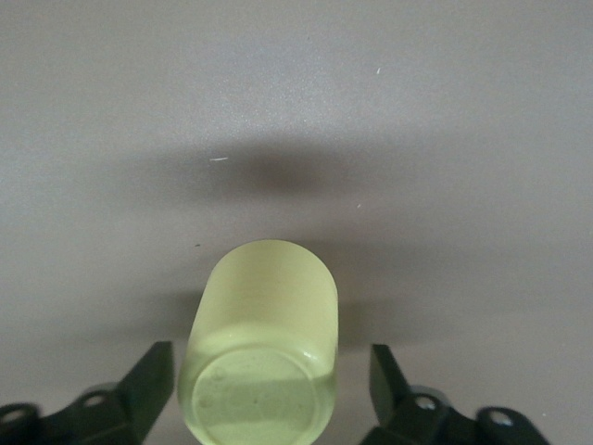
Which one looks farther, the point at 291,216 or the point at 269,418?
the point at 291,216

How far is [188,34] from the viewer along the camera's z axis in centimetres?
17.8

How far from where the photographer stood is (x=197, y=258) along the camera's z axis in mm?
201

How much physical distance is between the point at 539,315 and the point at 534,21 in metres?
0.161

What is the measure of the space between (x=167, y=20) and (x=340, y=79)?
0.091m

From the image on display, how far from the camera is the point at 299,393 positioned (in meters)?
0.122

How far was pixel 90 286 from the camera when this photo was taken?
0.203m

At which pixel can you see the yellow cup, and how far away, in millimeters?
(263, 348), 120 millimeters

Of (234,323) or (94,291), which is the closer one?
(234,323)

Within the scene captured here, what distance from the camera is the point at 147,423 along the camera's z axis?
12.6 cm

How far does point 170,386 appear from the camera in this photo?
0.149 metres

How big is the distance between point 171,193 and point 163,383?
9.7cm

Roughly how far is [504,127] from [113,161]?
8.21 inches

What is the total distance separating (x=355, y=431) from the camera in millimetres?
224

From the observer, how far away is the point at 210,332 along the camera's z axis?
0.127 meters

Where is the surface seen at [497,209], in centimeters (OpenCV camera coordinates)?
(11.0, -0.8, 19.7)

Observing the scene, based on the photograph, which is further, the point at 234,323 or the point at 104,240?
the point at 104,240

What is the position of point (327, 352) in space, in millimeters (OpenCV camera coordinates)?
(10, 46, 129)
